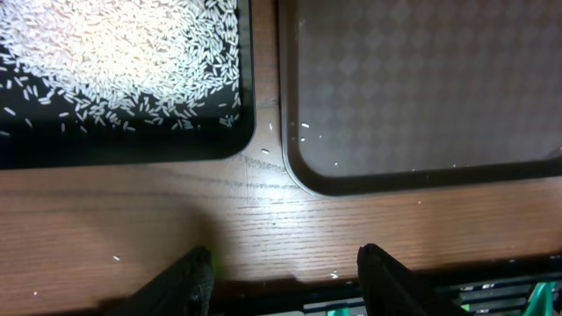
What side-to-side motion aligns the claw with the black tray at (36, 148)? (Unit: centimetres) Left: 17.2 centimetres
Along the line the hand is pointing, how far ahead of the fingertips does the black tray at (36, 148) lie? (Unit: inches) Around 4.3 inches
